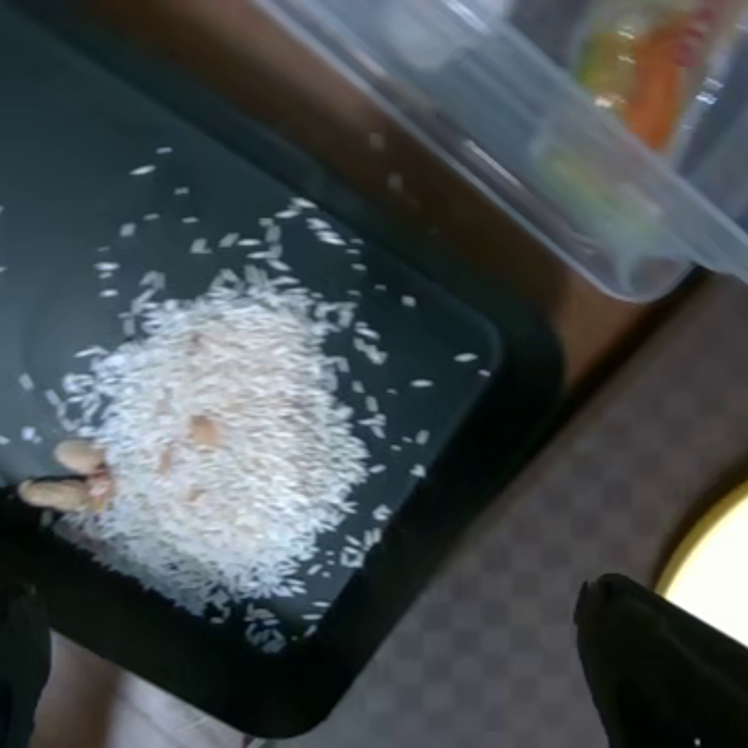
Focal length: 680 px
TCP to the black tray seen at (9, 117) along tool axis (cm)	18.9
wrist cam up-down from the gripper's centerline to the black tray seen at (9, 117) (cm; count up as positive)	4.9
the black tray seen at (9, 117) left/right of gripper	left
